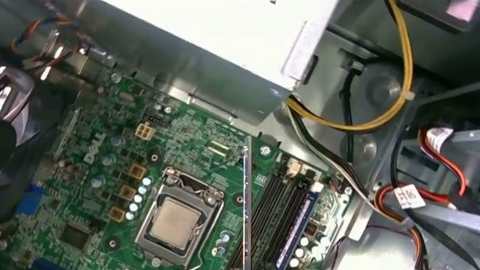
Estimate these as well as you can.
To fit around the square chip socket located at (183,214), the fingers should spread 50 millimeters.
